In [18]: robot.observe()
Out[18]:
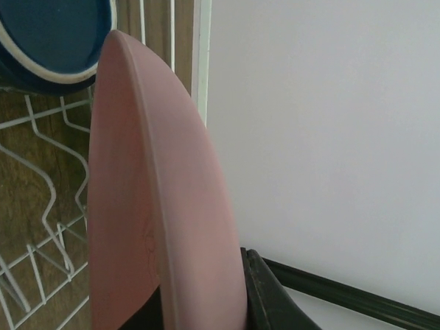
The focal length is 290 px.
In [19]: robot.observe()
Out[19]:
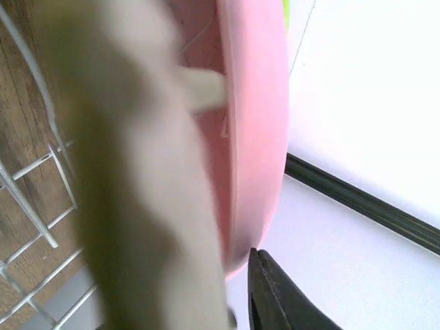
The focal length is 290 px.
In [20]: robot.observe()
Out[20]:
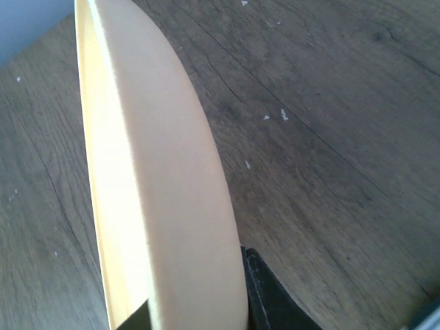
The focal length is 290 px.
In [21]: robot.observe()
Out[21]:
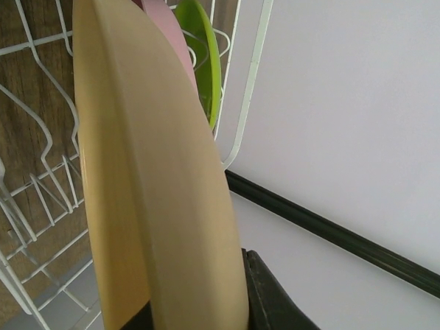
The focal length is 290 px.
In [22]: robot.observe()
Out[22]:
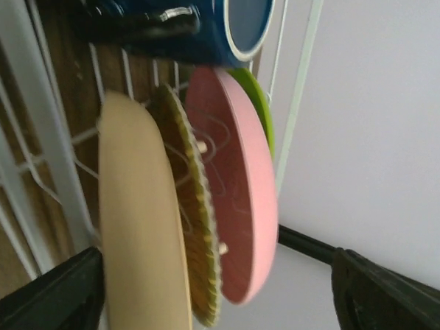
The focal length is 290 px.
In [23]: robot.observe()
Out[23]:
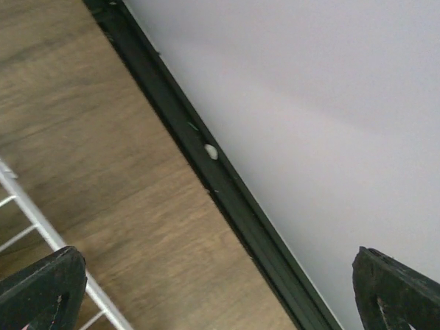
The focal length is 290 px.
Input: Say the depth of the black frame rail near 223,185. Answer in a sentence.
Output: The camera depth at the black frame rail near 223,185 is 13.9 inches.
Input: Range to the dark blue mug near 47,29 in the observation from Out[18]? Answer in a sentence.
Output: From where the picture was taken, the dark blue mug near 47,29 in the observation from Out[18] is about 4.9 inches away.
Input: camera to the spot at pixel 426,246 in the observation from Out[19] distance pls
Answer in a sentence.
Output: The photo places the spot at pixel 426,246 in the observation from Out[19] at a depth of 19.9 inches.
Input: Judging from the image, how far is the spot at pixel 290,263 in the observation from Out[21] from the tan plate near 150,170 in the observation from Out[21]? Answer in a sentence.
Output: The distance from the spot at pixel 290,263 in the observation from Out[21] to the tan plate near 150,170 in the observation from Out[21] is 21.0 inches.
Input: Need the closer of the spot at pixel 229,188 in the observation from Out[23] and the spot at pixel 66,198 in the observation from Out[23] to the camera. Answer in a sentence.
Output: For the spot at pixel 229,188 in the observation from Out[23] versus the spot at pixel 66,198 in the observation from Out[23], closer to the camera is the spot at pixel 66,198 in the observation from Out[23].
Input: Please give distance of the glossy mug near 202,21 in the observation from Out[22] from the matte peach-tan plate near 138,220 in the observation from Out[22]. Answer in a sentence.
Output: Going straight from the glossy mug near 202,21 in the observation from Out[22] to the matte peach-tan plate near 138,220 in the observation from Out[22] covers 4.2 inches.
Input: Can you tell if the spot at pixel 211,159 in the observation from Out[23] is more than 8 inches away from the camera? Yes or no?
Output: yes
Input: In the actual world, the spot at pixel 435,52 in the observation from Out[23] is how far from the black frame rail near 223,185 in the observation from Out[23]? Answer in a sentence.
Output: The distance separating the spot at pixel 435,52 in the observation from Out[23] and the black frame rail near 223,185 in the observation from Out[23] is roughly 10.0 inches.
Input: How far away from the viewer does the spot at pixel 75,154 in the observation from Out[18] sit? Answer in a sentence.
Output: The spot at pixel 75,154 in the observation from Out[18] is at a depth of 11.3 inches.
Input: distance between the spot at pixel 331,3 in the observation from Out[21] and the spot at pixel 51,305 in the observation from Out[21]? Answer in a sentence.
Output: Between the spot at pixel 331,3 in the observation from Out[21] and the spot at pixel 51,305 in the observation from Out[21], the distance is 23.6 inches.
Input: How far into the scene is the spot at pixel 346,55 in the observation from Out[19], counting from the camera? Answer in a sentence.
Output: Along the camera's viewing axis, the spot at pixel 346,55 in the observation from Out[19] is 16.9 inches out.
